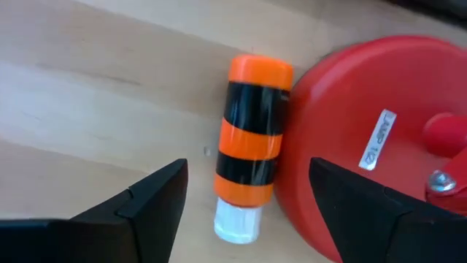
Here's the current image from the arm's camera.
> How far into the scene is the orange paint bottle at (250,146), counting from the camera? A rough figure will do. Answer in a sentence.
The orange paint bottle at (250,146) sits 120 mm from the camera.
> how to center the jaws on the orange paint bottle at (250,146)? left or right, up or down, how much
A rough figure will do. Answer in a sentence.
The planar move that aligns the end effector with the orange paint bottle at (250,146) is 1 mm to the left and 5 mm up.
